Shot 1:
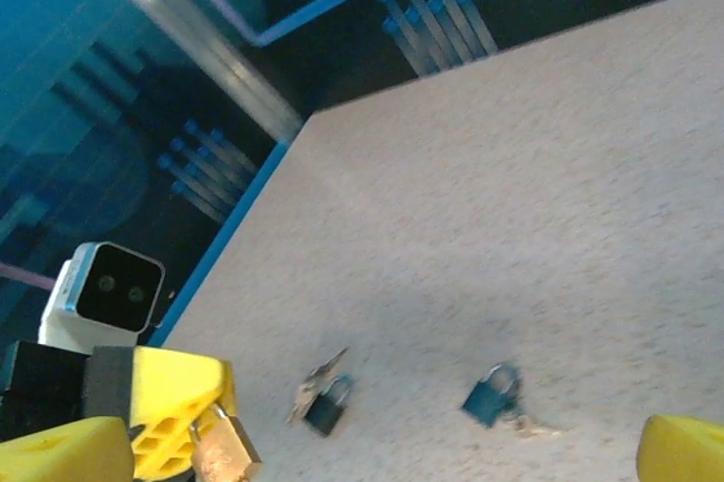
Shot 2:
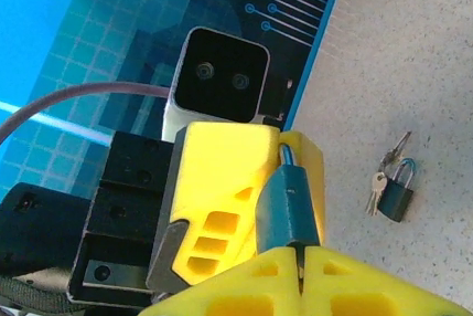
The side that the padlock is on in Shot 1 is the right.
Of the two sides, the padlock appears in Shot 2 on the right.
